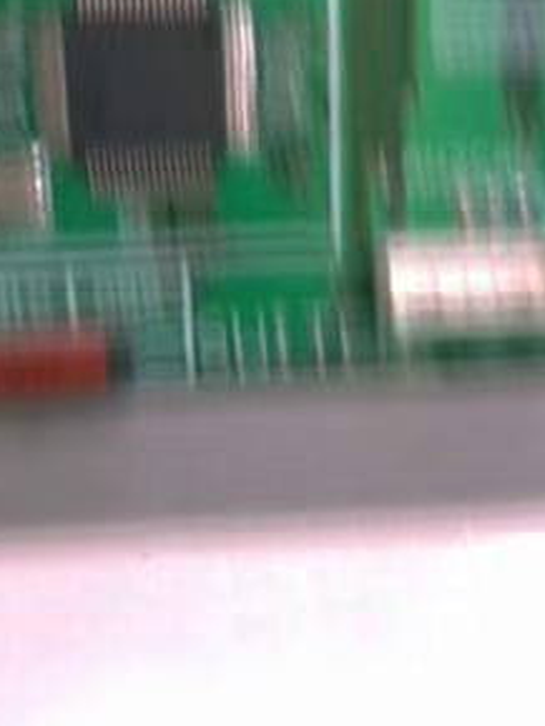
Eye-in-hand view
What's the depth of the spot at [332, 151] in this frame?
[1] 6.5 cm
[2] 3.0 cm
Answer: [1]
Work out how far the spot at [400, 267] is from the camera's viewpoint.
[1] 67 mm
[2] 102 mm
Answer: [1]
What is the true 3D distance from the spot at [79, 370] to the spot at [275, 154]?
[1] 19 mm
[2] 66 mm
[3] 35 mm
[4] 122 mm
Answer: [1]
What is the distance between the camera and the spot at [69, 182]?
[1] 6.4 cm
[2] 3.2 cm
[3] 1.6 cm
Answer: [1]
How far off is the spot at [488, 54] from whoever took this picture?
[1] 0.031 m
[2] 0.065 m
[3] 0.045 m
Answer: [2]
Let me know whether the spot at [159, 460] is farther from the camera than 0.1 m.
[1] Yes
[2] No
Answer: [2]
